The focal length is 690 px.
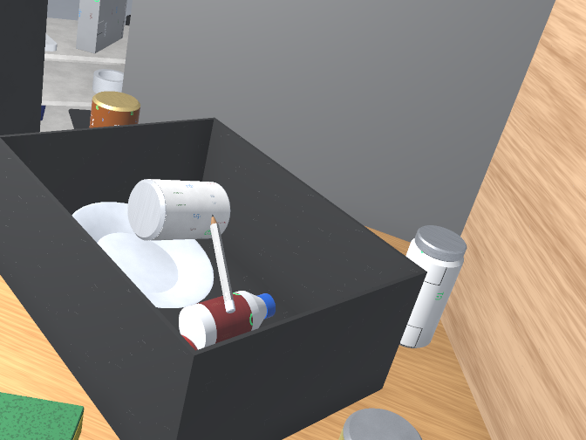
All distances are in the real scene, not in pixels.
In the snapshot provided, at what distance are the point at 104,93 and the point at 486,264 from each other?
65.0 centimetres

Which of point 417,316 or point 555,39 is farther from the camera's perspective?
point 417,316

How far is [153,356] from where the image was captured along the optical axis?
1.951 feet

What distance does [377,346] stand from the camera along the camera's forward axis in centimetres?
75.3

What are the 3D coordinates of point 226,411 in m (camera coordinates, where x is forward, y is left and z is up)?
(0.619, 0.059, -0.170)

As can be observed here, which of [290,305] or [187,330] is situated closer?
[187,330]

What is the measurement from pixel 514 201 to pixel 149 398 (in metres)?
0.477

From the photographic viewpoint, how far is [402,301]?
73.8cm

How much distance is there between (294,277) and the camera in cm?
90.1

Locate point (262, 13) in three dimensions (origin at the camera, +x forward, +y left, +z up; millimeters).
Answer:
(1113, 48, 330)

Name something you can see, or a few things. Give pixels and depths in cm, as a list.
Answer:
- pencil (222, 266): 81.2 cm
- jar (439, 281): 84.6 cm
- plate (150, 262): 85.4 cm
- can (177, 209): 82.9 cm

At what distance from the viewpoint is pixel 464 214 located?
1.146m

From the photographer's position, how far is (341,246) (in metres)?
0.827

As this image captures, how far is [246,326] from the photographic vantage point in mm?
810

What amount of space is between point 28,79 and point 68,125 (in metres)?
0.890

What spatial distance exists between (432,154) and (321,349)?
0.541 meters

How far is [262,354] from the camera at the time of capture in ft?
1.999

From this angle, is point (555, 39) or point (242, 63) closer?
point (555, 39)
